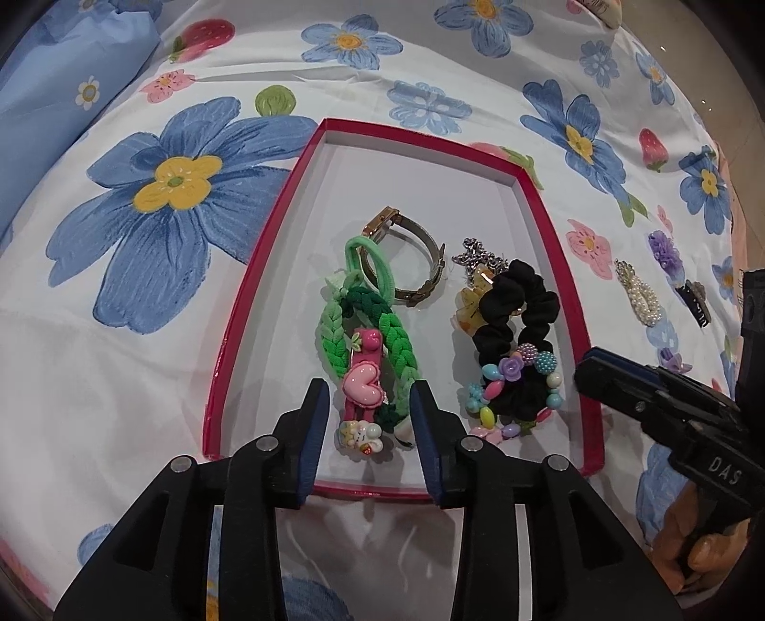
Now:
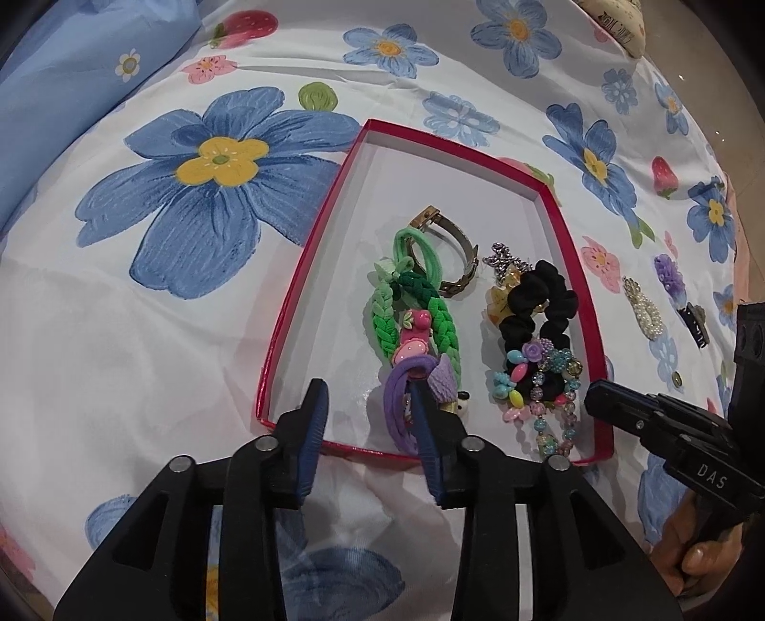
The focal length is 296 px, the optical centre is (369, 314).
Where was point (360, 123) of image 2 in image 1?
[317, 124]
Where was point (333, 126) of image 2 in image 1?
[290, 130]
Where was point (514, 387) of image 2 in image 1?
[487, 404]
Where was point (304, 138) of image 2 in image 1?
[258, 147]
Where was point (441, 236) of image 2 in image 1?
[404, 237]
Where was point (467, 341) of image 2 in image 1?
[431, 357]
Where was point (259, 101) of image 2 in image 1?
[215, 113]
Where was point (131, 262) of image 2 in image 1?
[95, 300]
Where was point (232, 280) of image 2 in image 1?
[184, 310]
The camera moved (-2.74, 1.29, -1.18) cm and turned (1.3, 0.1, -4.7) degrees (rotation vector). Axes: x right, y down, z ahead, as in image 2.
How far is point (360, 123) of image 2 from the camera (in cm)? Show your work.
In image 1: (317, 124)
Lens distortion: too large to triangulate
Depth by eye ≈ 27.4 cm
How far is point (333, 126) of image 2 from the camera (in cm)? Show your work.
In image 1: (290, 130)
Lens distortion: too large to triangulate
Depth by eye ≈ 25.8 cm
